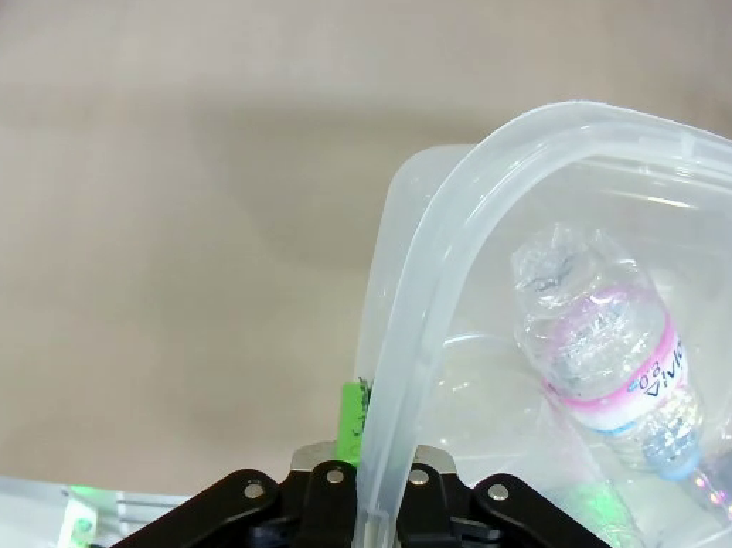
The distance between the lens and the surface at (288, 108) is 28.2 centimeters.
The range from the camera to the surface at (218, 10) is 25.6 centimeters.
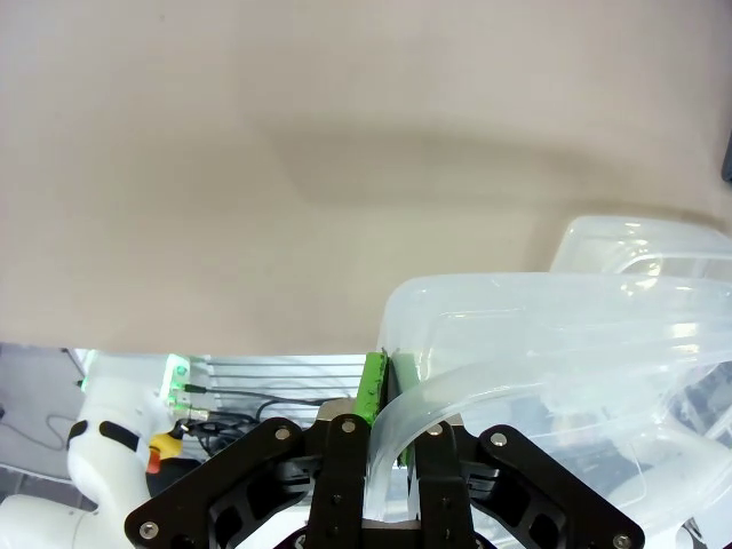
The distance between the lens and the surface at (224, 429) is 70.4 centimeters.
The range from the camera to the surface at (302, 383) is 68.3 centimeters.
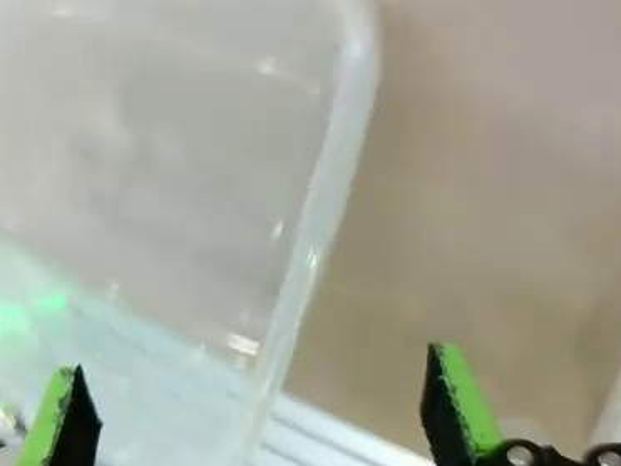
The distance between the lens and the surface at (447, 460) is 12.0 centimeters.
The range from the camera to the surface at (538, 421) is 26.9 centimeters.
